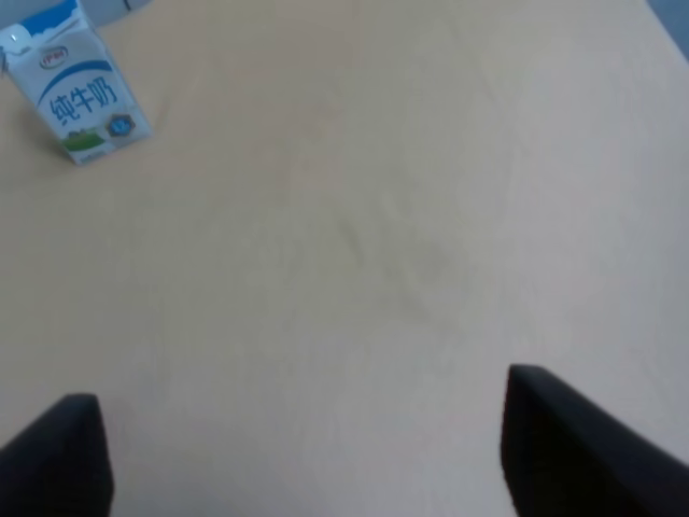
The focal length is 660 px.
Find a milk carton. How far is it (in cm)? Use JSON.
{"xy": [78, 92], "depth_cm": 46.5}
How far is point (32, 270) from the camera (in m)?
0.468
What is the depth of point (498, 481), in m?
0.359
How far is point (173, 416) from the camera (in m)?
0.401
